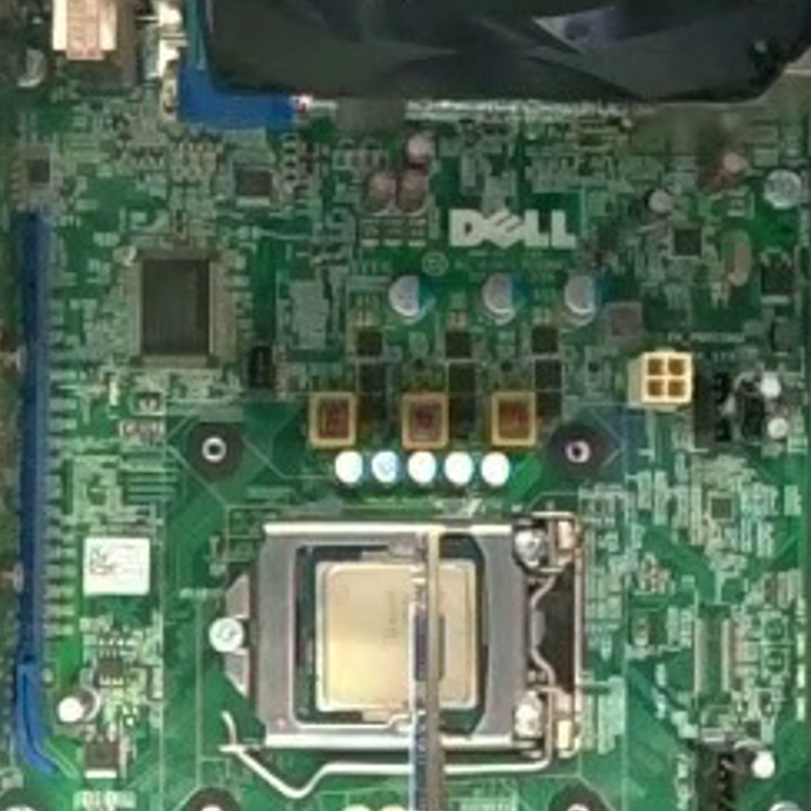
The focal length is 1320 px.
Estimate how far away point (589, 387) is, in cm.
27.4
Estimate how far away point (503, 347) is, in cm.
27.3
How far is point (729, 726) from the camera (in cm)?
27.3
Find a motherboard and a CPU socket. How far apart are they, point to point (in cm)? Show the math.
Motherboard: at (137, 460), depth ~ 27.0 cm
CPU socket: at (330, 593), depth ~ 26.5 cm
Difference across the image ~ 4.8 cm
Depth difference = 27.0 - 26.5 = 0.5 cm
Total distance = sqrt(difference across the image**2 + depth difference**2) = sqrt(4.8**2 + 0.5**2) = 4.8 cm
